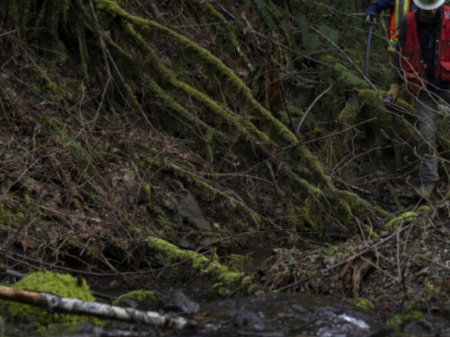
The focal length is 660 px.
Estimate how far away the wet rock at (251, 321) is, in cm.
413.3
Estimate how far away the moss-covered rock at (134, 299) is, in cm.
455.5
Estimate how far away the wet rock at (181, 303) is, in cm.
452.3
